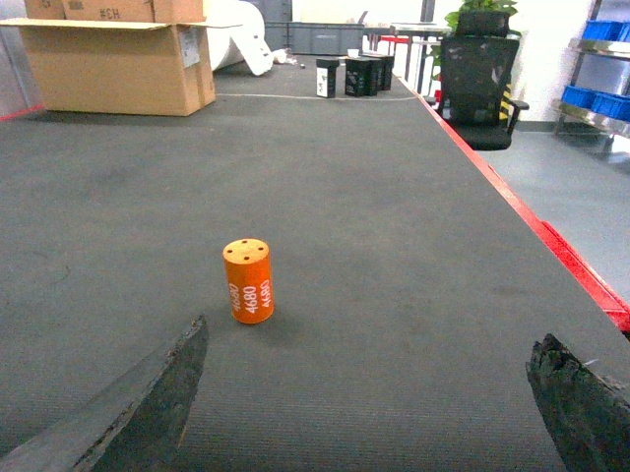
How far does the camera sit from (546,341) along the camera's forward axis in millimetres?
98

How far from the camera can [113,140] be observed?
98.1cm

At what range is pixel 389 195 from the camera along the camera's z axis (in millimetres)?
731

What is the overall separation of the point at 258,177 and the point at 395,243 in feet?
1.130

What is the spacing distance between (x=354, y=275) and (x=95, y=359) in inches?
11.59

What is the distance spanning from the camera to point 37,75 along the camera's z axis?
1.154 metres

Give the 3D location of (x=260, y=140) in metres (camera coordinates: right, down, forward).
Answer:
(-0.155, -0.269, 1.002)

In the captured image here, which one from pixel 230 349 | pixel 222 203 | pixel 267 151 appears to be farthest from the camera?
pixel 267 151

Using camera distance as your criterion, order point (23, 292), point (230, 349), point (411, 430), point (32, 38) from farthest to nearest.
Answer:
1. point (32, 38)
2. point (23, 292)
3. point (230, 349)
4. point (411, 430)

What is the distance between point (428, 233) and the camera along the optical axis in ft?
1.988

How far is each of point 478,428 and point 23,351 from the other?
42.7 cm

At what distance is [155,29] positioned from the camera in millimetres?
987

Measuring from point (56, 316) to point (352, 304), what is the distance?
32.3 centimetres

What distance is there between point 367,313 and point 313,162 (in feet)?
1.666

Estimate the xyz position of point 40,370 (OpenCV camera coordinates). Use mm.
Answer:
(-259, 115, 364)

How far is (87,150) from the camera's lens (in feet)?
2.966

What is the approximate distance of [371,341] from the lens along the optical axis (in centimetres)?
40.2

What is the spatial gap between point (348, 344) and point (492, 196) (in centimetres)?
49.5

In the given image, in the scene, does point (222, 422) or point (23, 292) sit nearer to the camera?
point (222, 422)

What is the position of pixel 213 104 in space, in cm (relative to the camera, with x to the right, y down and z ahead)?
(-36.8, -48.2, 134.1)

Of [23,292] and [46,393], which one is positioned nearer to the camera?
[46,393]

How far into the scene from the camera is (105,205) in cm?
66.7

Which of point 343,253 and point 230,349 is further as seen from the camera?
point 343,253
